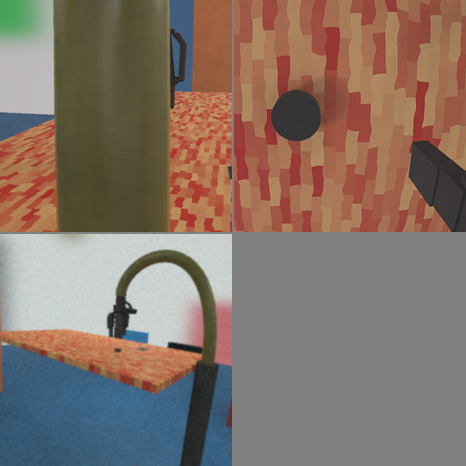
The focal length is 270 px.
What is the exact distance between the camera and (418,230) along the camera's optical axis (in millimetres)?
255

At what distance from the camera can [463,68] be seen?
20.9cm

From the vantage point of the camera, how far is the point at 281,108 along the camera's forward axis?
0.186 m

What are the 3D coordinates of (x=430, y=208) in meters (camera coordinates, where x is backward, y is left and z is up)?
(-0.248, -0.079, -0.089)

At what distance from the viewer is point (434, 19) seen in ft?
0.637

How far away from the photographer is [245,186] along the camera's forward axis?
21.6 centimetres

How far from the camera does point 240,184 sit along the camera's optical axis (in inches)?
8.48

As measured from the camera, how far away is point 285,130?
191 mm

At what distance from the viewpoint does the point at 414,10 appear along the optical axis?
19.0 centimetres

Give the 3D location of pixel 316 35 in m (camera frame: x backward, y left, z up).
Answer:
(-0.187, 0.023, 0.057)

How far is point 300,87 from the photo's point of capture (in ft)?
0.646
